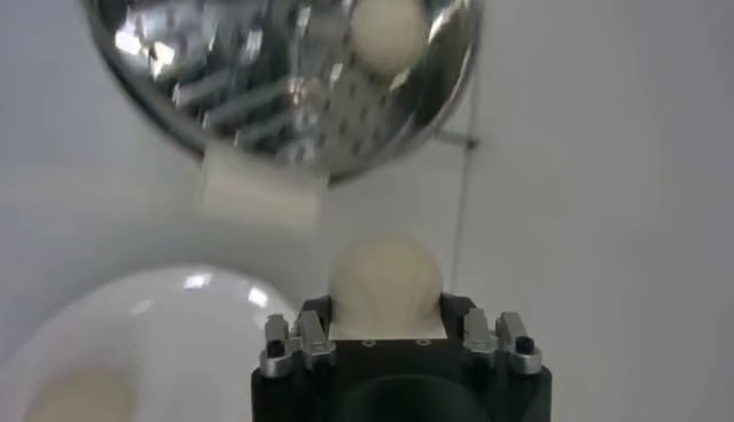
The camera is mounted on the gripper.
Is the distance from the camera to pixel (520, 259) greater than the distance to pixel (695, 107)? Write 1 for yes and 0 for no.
0
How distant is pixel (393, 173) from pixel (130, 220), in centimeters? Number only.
31.9
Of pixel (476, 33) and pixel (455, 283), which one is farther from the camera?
pixel (455, 283)
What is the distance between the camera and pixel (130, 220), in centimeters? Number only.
39.3
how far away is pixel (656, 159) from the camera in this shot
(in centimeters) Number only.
75.4
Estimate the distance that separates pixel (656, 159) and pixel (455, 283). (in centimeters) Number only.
54.2
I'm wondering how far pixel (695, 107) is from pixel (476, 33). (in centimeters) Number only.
72.7
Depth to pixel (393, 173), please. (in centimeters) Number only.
52.2
